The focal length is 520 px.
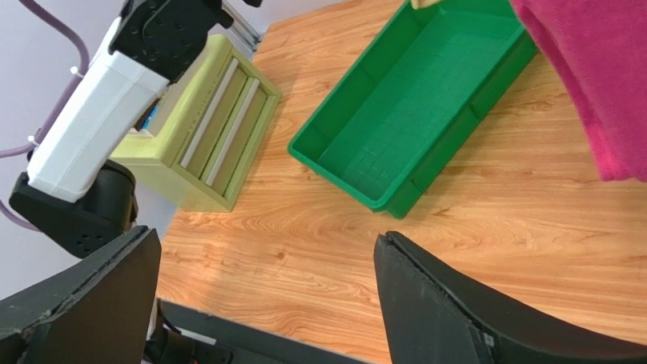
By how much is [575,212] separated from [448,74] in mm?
306

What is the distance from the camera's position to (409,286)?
111 mm

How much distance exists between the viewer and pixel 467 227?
65.0 centimetres

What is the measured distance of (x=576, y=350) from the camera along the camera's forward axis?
0.065 metres

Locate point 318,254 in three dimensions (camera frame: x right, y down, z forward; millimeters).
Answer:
(-10, 106, 768)

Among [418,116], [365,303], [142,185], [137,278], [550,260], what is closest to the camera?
[137,278]

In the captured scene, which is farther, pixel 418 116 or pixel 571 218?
pixel 418 116

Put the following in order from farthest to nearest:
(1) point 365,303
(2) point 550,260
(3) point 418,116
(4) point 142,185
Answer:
(4) point 142,185 → (3) point 418,116 → (1) point 365,303 → (2) point 550,260

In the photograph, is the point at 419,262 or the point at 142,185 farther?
the point at 142,185

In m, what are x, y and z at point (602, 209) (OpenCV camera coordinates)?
(0.288, 0.028, 0.571)

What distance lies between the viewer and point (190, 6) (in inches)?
13.49

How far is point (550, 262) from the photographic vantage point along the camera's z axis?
1.873 feet

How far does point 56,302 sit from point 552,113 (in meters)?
0.677

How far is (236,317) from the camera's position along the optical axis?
79.4cm

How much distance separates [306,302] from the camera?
733mm

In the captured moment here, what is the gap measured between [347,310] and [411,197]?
0.170 m

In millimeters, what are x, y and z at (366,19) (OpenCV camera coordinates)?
(81, -320, 1026)

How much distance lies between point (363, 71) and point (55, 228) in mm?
557

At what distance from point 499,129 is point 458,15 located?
0.256m

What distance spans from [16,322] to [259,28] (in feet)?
4.216

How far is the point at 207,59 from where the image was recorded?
913 mm

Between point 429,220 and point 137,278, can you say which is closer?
point 137,278

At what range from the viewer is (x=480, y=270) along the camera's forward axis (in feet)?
2.006
